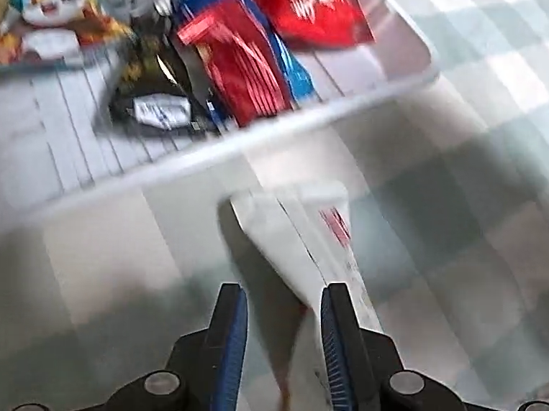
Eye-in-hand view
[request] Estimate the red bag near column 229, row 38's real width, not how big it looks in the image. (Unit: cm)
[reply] 3.3 cm
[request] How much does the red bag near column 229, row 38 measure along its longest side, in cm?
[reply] 6.0 cm
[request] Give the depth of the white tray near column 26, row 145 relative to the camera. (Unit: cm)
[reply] 20.2 cm
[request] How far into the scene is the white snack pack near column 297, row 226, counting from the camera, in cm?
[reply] 18.8 cm
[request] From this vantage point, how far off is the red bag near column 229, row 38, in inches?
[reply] 7.7 in
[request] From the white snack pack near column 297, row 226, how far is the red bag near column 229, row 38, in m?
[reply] 0.090 m
